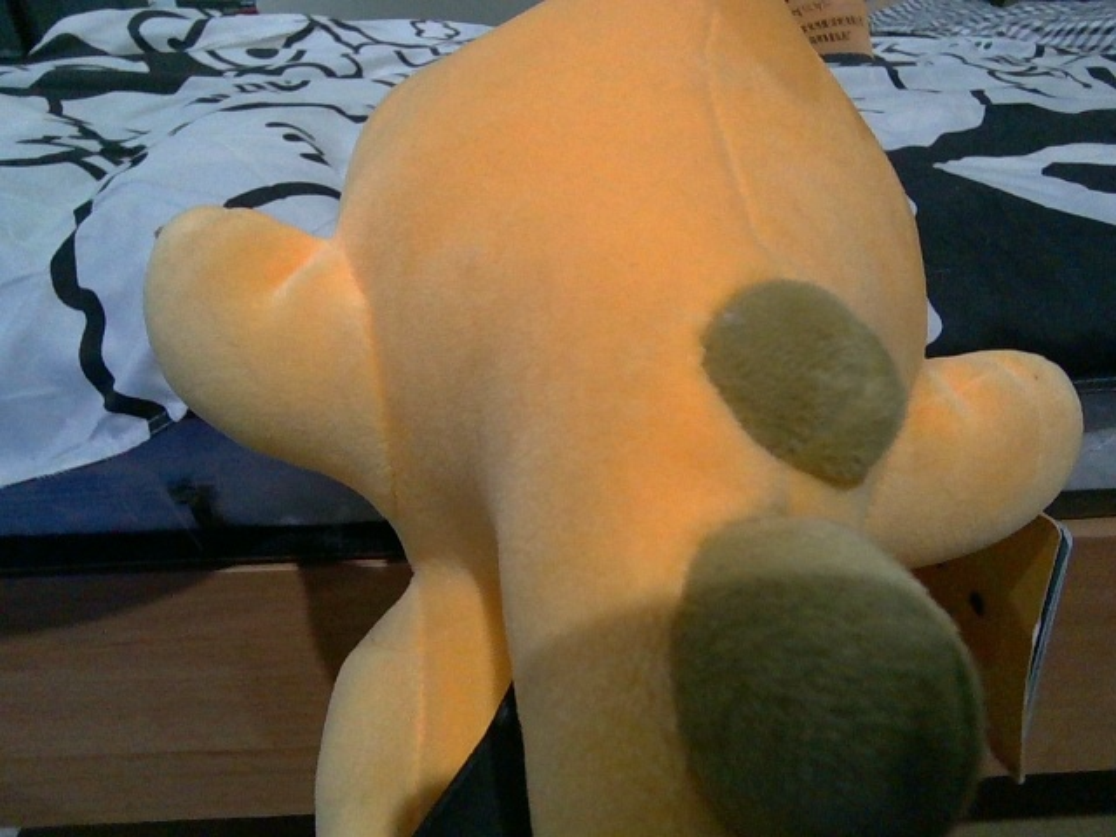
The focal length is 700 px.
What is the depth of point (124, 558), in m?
0.268
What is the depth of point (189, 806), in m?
0.353
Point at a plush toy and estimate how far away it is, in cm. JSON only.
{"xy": [602, 332], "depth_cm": 7.1}
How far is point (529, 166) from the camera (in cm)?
8.9
